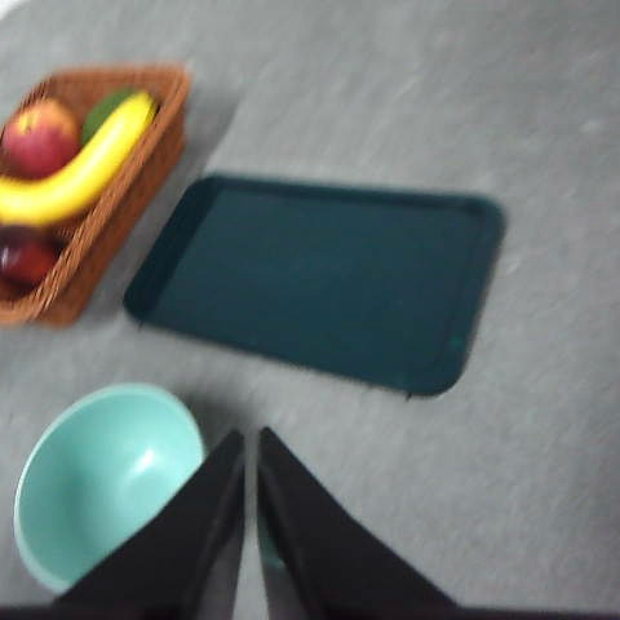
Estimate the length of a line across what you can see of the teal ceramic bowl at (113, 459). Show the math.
Physical size: about 12.2 cm
Opposite edges: (16, 542), (181, 403)
Size in pixels = sqrt((181 - 16)^2 + (542 - 403)^2) = 216 px
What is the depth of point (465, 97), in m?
0.489
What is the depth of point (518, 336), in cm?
36.3
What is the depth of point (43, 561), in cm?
33.3
